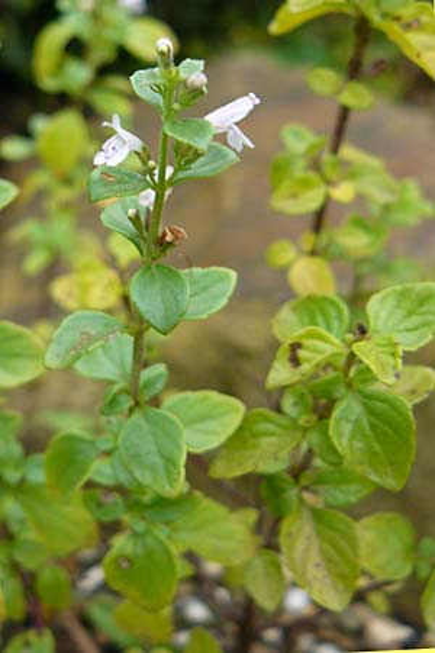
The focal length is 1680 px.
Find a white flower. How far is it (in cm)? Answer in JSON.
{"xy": [231, 118], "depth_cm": 35.1}
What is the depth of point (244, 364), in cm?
57.3
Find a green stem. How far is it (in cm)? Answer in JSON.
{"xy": [151, 250], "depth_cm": 35.8}
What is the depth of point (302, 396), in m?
0.392
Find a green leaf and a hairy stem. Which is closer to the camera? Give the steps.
Green leaf: at (322, 555), depth ≈ 39.5 cm
Hairy stem: at (344, 116), depth ≈ 44.4 cm
Comparison: 39.5 < 44.4
Closer: green leaf
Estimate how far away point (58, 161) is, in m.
0.594
